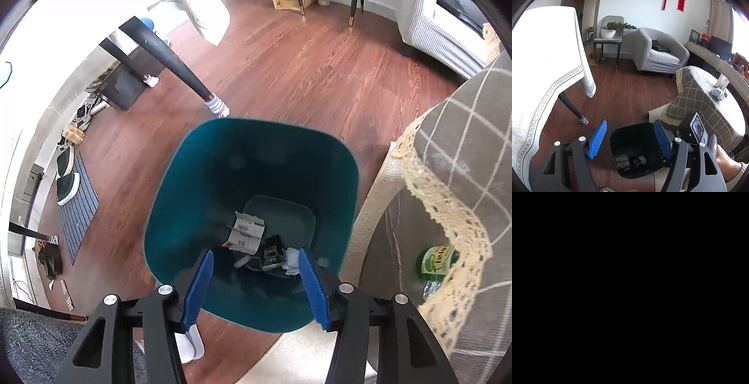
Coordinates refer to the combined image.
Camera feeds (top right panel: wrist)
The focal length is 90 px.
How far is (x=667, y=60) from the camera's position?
1.045 metres

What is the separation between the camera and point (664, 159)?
181 mm

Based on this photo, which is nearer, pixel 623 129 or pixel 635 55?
pixel 623 129

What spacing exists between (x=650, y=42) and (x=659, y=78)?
577 mm

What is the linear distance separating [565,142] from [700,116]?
79.8cm

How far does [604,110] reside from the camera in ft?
2.462

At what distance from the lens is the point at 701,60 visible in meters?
1.295

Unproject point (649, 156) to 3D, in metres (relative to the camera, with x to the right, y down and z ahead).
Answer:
(0.120, 0.353, 0.462)

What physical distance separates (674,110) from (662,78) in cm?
106.4

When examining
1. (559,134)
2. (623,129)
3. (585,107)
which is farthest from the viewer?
(585,107)

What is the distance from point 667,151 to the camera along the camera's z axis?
0.067m

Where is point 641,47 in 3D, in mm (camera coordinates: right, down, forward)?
(139, -594, 954)

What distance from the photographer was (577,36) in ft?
0.760

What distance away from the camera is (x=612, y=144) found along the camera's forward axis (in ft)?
1.359

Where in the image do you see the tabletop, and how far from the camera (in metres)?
(697, 96), 0.248 metres

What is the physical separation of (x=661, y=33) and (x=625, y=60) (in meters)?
0.828

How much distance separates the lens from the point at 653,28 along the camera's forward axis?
1.204m

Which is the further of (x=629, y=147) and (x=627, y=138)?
(x=629, y=147)
